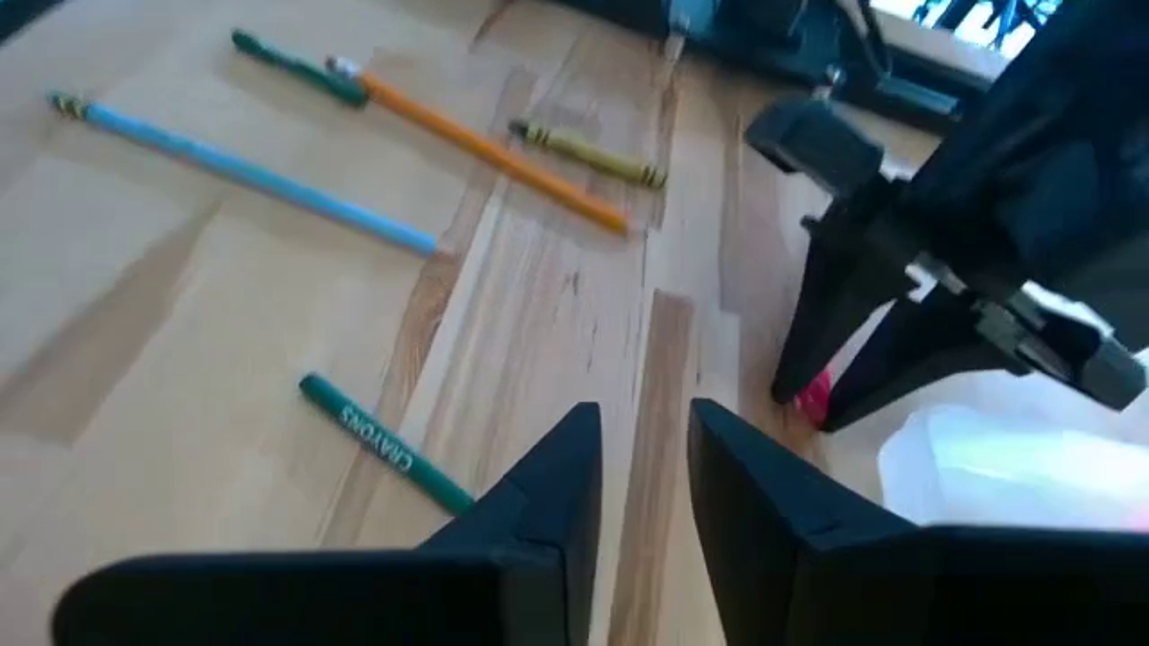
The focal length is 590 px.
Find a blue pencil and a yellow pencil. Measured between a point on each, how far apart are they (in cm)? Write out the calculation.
Blue pencil: at (192, 151), depth ≈ 24.9 cm
Yellow pencil: at (643, 173), depth ≈ 31.4 cm
Offset across the image ≈ 20.1 cm
Depth offset = 31.4 − 24.9 = 6.5 cm
Total distance = √(offset across the image² + depth offset²) = √(20.1² + 6.5²) = 21.1 cm
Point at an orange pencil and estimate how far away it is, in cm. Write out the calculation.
Location: (469, 140)
Edge pixels: (328, 62), (627, 226)
Size in pixels = √((627 − 328)² + (226 − 62)²) = 341 px
Actual size ≈ 17.8 cm
Depth = focal length × actual size / size in pixels = 590 × 17.8 / 341 = 30.8 cm
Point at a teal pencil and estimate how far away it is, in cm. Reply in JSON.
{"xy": [397, 454], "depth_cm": 19.9}
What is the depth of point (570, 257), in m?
0.273
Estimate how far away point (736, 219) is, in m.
0.317
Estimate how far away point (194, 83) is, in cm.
27.6
